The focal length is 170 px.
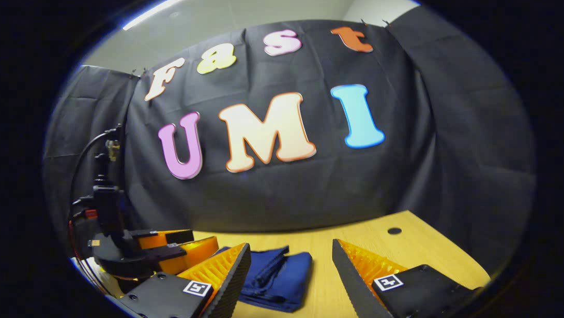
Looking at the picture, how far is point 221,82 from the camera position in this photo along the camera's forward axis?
0.713 metres

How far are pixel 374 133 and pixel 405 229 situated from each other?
431 millimetres

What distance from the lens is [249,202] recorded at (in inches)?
26.08

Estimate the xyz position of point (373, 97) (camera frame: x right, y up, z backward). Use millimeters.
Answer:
(380, 308, -579)

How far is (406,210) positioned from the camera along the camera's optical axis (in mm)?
550

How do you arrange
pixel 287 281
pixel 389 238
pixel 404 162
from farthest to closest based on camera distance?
1. pixel 404 162
2. pixel 389 238
3. pixel 287 281

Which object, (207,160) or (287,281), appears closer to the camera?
(287,281)

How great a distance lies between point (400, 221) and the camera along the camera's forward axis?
0.478 meters

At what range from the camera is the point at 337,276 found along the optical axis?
311mm

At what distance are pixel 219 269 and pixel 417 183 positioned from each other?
0.797 m

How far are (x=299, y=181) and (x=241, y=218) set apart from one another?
326mm

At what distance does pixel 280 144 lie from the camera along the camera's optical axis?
64.0cm

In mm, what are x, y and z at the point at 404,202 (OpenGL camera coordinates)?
(540, -205, -561)

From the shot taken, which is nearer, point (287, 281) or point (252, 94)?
point (287, 281)

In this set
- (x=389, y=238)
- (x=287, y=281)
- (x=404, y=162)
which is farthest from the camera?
(x=404, y=162)

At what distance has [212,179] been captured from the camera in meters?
0.674

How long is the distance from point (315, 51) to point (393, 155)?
26.08 inches

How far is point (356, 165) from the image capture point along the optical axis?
22.99 inches

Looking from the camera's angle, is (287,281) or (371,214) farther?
(371,214)

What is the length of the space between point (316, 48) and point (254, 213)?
947 mm

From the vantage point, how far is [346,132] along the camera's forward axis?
1.962ft

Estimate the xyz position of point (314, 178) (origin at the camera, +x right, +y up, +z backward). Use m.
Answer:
(0.124, -0.083, -0.615)

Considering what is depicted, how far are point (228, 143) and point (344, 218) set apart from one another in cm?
60.0
